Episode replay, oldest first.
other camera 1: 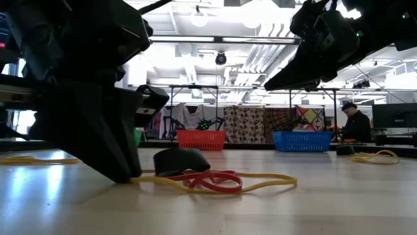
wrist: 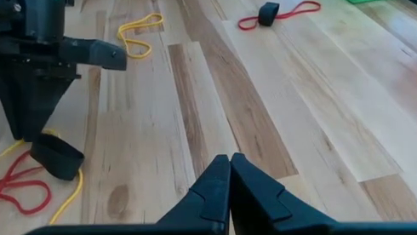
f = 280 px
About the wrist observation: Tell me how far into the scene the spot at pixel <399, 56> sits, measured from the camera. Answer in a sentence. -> It's roughly 35.1 centimeters from the lens.
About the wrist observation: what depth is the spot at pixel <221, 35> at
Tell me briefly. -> Roughly 39.5 centimeters from the viewpoint.
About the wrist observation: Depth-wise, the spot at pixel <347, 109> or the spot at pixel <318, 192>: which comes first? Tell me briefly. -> Going with the spot at pixel <318, 192>.
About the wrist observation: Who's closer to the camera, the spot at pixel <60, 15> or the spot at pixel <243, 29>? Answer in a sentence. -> The spot at pixel <60, 15> is nearer.
